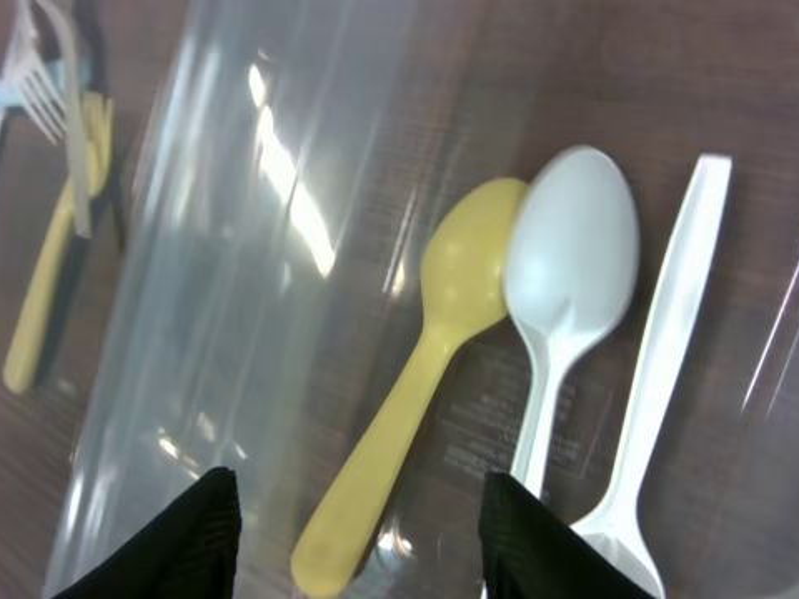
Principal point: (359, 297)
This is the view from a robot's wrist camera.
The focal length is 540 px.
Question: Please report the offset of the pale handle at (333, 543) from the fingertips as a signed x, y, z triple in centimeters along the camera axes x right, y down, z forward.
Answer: (-0.9, 5.2, 9.6)

